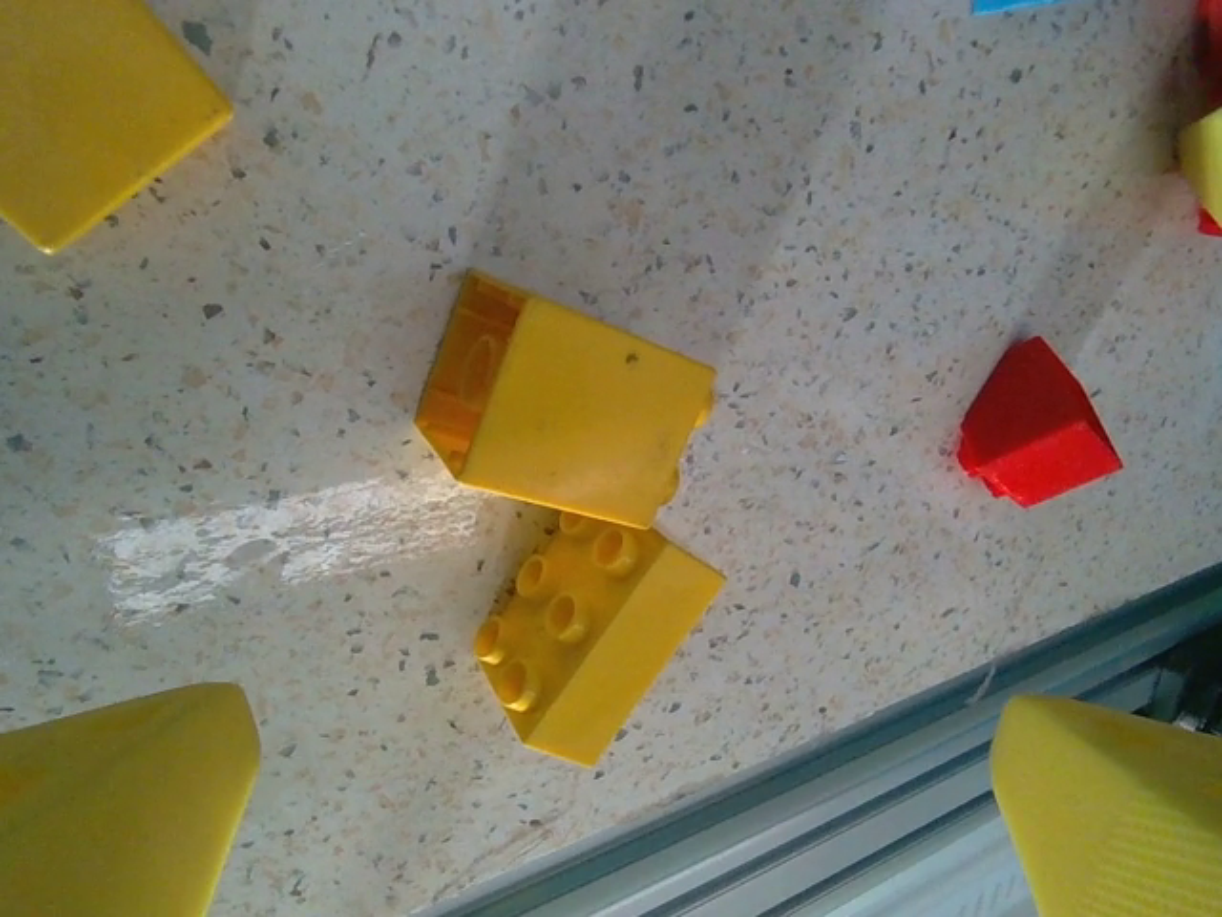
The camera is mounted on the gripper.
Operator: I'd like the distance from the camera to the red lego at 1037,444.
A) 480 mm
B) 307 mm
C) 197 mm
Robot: C
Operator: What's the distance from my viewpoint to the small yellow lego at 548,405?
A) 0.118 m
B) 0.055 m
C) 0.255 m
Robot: A
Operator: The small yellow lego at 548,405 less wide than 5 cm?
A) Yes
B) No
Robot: A
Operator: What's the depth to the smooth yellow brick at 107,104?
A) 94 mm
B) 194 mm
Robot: A
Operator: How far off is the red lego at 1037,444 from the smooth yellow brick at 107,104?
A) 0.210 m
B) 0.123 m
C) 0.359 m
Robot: A
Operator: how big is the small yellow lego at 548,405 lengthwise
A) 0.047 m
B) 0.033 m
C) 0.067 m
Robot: A
